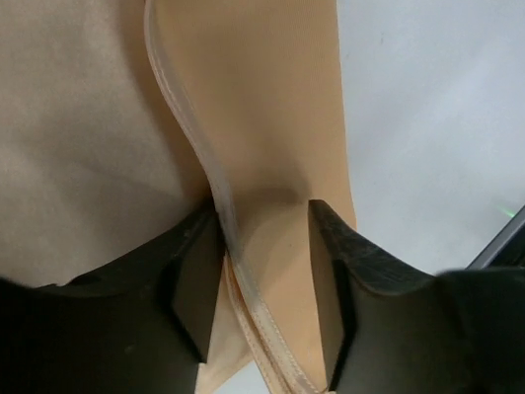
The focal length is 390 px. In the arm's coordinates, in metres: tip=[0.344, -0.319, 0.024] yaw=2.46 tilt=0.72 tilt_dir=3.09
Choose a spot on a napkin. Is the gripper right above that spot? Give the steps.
Napkin: pixel (249, 68)
Spot straight below the gripper: (265, 203)
Error right in the image ≈ -0.001 m
Error up in the image ≈ 0.052 m
Image right, in the arm's axes = (cos(yaw), sin(yaw)) = (cos(2.46), sin(2.46)) = (-0.777, 0.630)
Image up, in the arm's axes = (-sin(yaw), cos(yaw)) = (-0.630, -0.777)
Move = error right · image right + error up · image up = -0.001 · (-0.777, 0.630) + 0.052 · (-0.630, -0.777) = (-0.032, -0.041) m
New position = tip + move = (0.344, -0.319) + (-0.032, -0.041) = (0.312, -0.360) m
Distance to move = √((-0.032)² + (-0.041)²) = 0.052 m
Lined up (within 0.02 m)? 0.052 ≥ 0.02, so no
